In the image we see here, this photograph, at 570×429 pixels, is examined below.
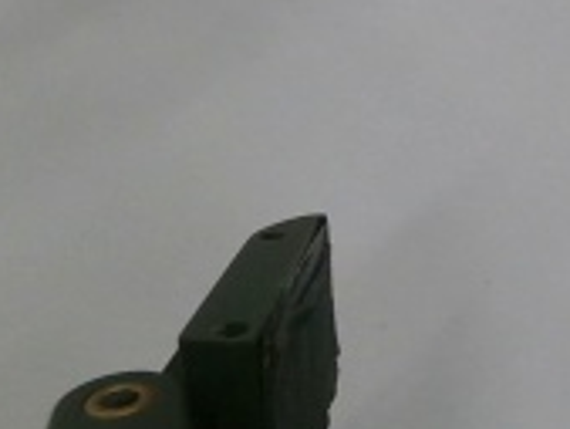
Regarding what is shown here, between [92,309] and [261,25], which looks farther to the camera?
[261,25]

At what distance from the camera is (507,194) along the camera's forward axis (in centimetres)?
17.7

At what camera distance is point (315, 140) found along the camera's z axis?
184 mm

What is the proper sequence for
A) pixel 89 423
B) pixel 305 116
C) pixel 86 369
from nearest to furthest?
pixel 89 423
pixel 86 369
pixel 305 116

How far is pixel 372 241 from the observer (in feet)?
0.562

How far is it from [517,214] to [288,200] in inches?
2.19

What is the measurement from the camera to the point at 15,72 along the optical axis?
19.2 centimetres

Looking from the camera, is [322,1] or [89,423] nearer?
[89,423]

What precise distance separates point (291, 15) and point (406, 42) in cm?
3.1

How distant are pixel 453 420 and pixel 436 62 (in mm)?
96

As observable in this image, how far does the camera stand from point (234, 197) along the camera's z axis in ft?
0.581

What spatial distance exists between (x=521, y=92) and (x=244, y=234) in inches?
3.26

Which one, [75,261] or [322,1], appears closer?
[75,261]

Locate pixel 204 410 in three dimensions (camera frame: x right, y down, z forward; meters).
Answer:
(-0.008, 0.021, 0.080)

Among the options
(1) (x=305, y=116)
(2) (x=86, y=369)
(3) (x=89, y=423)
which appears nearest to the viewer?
(3) (x=89, y=423)

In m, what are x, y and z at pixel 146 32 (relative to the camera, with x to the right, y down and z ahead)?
(-0.032, -0.044, 0.199)

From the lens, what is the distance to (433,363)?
0.157 meters

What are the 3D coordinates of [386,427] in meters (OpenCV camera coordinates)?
(0.021, 0.045, 0.151)

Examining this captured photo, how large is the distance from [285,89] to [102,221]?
54mm

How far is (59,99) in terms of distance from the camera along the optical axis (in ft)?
0.620

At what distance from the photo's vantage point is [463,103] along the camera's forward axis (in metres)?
0.190

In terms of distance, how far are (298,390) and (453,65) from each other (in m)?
0.130

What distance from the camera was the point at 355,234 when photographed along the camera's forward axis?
172 mm
